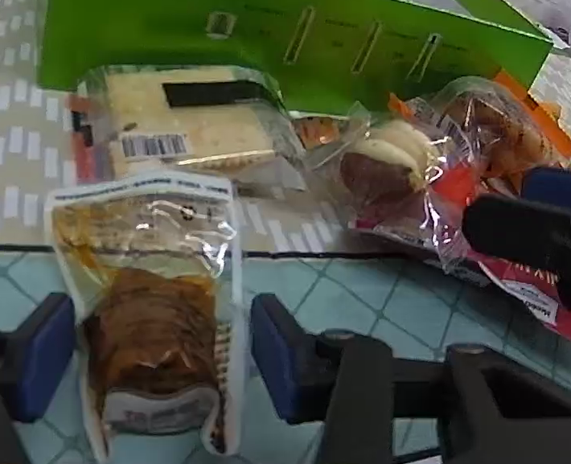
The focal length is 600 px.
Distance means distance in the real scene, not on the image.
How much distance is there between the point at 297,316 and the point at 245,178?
0.06 meters

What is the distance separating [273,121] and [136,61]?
6.6cm

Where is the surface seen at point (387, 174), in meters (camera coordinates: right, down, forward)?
(0.039, -0.021, 0.225)

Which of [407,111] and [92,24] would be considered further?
[407,111]

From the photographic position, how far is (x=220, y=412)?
14.0 cm

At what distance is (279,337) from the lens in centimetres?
11.9

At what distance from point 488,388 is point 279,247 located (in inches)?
5.47

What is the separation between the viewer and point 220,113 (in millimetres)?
227

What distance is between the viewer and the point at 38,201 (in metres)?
0.19

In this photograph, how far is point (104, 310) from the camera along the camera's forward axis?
141 millimetres

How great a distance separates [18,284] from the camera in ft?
0.55

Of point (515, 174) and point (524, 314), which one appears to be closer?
point (524, 314)

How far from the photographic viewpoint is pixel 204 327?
0.472 feet

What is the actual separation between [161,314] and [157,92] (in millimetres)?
115

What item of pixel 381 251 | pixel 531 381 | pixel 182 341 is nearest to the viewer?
pixel 531 381

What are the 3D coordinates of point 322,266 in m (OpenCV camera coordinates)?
(0.014, 0.013, 0.221)

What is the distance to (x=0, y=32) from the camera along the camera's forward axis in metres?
0.26

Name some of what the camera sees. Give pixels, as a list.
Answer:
- clear snack packet (155, 311)
